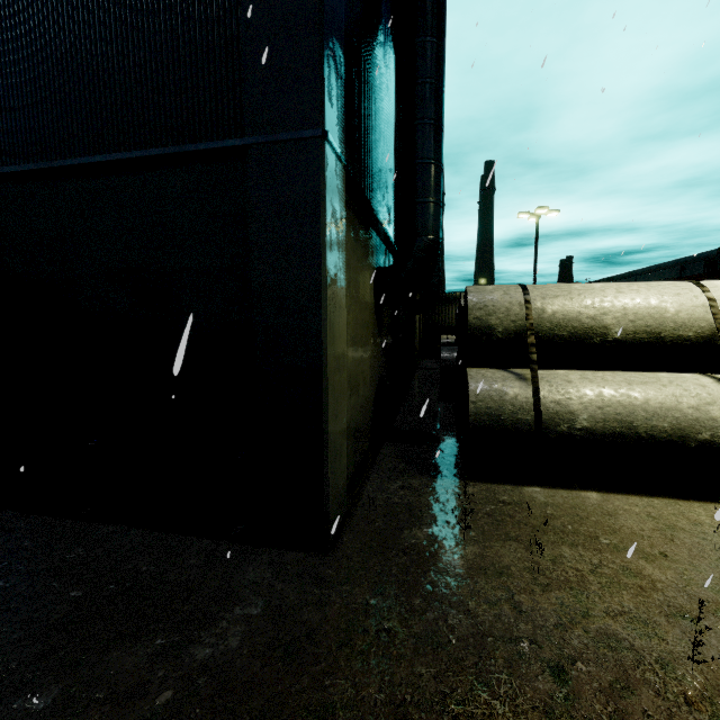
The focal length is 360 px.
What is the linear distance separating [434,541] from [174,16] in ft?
24.8

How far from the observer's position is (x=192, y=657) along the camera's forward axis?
3.18 m

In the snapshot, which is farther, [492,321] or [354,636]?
[492,321]

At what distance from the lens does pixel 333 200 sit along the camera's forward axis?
452 centimetres

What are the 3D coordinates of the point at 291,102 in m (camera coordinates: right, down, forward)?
(-0.78, -2.95, 4.14)

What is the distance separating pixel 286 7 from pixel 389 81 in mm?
7667

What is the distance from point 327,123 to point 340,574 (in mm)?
5294

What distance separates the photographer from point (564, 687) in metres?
2.91

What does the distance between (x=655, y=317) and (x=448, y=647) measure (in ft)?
22.0

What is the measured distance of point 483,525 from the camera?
5.21m

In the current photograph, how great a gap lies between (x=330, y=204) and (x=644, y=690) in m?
5.47

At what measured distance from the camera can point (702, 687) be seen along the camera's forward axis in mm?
2906

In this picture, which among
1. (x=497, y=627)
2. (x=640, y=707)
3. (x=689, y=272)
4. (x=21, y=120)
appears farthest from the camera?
(x=689, y=272)

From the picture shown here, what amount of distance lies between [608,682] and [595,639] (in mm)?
429

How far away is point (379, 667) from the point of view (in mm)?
3080

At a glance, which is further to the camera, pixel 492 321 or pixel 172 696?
pixel 492 321

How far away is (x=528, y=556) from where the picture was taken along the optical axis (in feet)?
14.9

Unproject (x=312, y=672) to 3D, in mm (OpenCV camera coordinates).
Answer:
(-404, 2639, 3043)

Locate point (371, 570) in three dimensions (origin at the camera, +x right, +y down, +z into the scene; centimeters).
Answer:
(14, 250, 427)

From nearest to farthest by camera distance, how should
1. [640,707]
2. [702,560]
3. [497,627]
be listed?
[640,707] < [497,627] < [702,560]

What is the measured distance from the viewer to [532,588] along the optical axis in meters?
3.98

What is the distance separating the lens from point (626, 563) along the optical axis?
14.5ft
